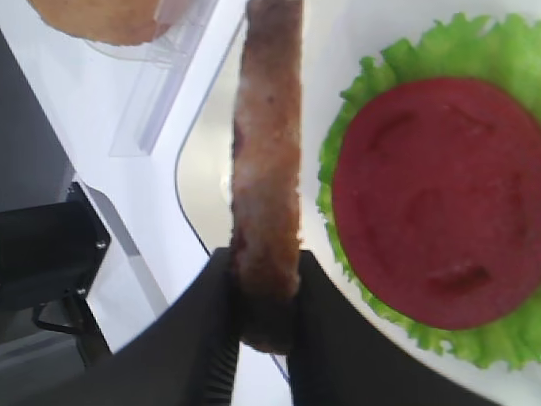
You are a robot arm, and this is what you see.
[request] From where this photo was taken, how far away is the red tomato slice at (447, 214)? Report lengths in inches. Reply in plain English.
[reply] The red tomato slice at (447, 214) appears at a camera distance of 6 in.
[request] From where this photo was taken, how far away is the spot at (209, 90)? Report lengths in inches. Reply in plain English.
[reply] The spot at (209, 90) appears at a camera distance of 10 in.
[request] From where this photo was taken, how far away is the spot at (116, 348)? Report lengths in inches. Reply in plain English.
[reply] The spot at (116, 348) appears at a camera distance of 20 in.
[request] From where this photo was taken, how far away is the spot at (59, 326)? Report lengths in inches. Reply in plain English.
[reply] The spot at (59, 326) appears at a camera distance of 23 in.
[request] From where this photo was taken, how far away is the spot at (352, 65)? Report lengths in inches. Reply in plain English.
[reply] The spot at (352, 65) appears at a camera distance of 8 in.
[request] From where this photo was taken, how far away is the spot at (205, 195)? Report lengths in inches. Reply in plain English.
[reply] The spot at (205, 195) appears at a camera distance of 11 in.
